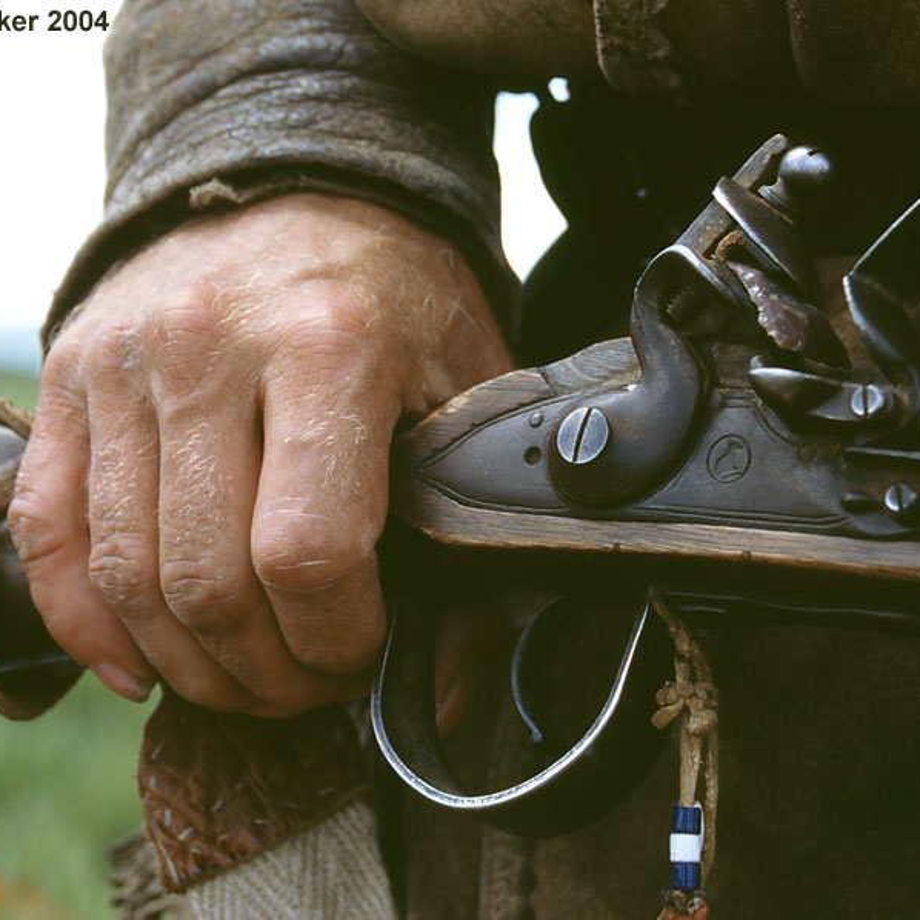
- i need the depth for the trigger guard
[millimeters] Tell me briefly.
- About 363 millimeters.
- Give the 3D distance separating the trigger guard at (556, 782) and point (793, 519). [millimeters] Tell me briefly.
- I'd say 72 millimeters.
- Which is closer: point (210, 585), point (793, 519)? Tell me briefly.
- That would be point (793, 519).
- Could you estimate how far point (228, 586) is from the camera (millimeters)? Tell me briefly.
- Around 373 millimeters.
